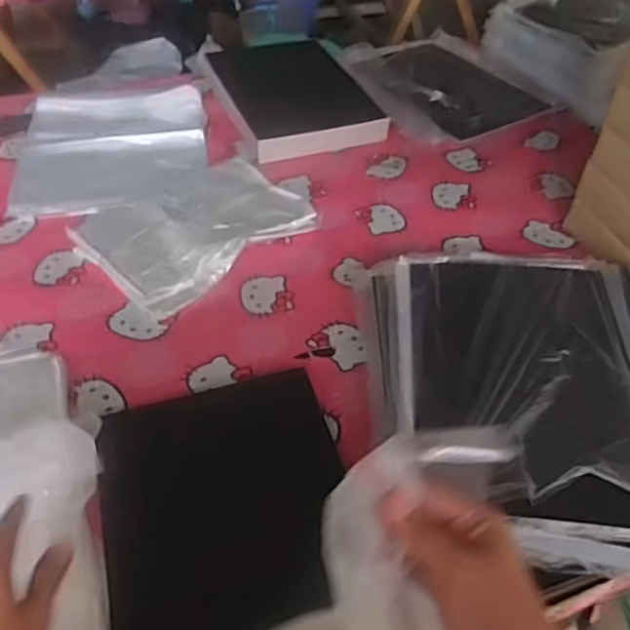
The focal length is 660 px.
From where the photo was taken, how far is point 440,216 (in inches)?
43.92

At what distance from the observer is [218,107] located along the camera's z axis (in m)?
1.365

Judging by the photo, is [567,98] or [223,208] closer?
[223,208]

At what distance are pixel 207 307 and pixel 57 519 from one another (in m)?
0.360

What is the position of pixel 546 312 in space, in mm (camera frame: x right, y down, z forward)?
(291, -3, 829)

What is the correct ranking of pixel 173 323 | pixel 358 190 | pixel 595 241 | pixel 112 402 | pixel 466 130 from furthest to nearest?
pixel 466 130, pixel 358 190, pixel 595 241, pixel 173 323, pixel 112 402

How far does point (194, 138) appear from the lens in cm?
124.6

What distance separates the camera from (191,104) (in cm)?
133.9

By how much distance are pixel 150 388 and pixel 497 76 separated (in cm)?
108.6

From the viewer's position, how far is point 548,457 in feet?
2.223

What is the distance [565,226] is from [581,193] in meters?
0.070

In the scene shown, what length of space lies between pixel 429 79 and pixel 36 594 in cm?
130.2

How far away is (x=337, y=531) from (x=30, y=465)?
0.385 m

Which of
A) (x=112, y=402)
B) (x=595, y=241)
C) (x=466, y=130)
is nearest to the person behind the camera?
(x=112, y=402)

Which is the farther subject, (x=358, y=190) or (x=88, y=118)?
(x=88, y=118)

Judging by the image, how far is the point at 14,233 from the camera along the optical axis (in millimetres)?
1052

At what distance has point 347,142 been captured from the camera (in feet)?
3.885

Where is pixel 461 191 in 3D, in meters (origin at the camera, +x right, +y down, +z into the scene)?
(0.259, -0.217, 1.162)

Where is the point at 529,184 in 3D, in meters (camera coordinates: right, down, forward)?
(0.383, -0.233, 1.180)

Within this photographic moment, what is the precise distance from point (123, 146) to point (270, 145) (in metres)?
0.281

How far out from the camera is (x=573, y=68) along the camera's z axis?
1.308 meters

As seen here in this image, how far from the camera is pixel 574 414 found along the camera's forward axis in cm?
69.5

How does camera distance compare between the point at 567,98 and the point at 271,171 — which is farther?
the point at 567,98
